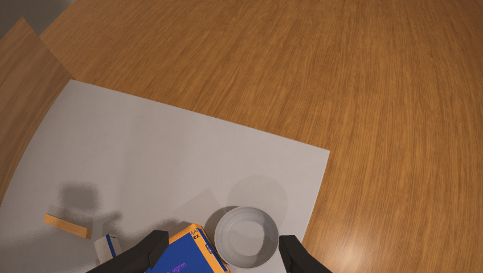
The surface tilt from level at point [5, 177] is 90°.
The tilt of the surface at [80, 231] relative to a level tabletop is 0°.
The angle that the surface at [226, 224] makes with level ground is 55°.
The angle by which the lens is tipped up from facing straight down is 30°.
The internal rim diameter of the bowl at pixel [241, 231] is 7.8cm.
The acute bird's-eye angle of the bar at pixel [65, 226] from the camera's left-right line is 4°.
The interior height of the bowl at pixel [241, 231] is 2.5cm.
